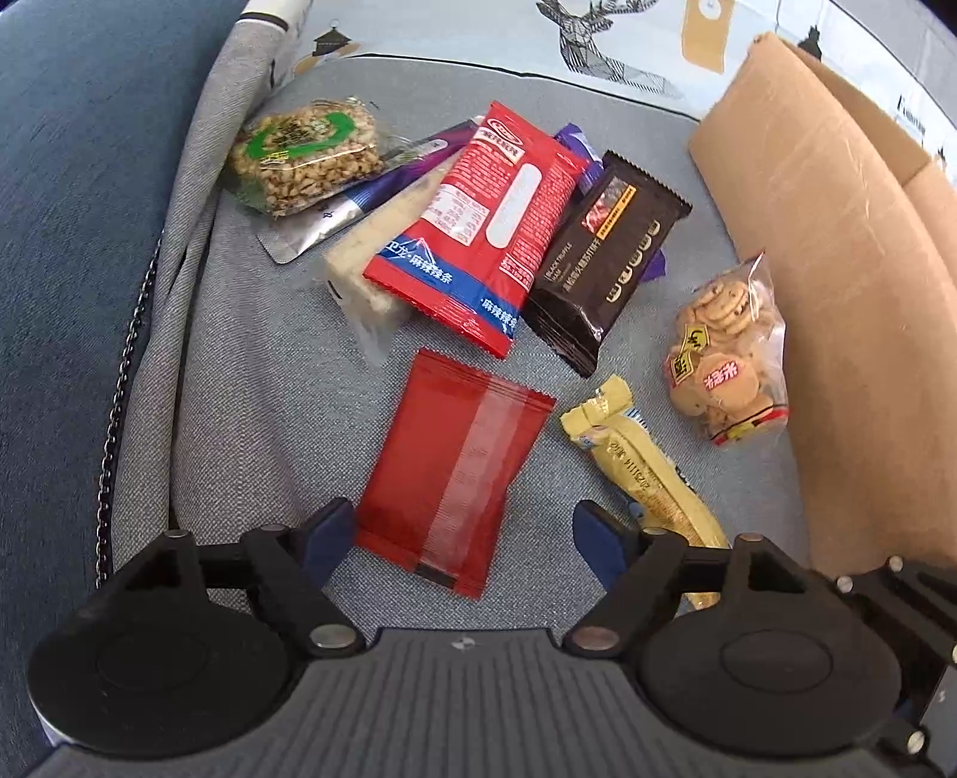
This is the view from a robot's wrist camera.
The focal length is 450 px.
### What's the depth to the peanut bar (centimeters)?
17.8

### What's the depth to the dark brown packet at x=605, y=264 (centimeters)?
19.6

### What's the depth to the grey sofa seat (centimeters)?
16.1

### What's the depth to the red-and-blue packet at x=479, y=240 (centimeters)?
17.5

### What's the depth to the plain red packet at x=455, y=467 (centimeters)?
15.7

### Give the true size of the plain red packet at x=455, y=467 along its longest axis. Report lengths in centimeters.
7.7

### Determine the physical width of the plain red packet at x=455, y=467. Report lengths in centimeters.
4.9

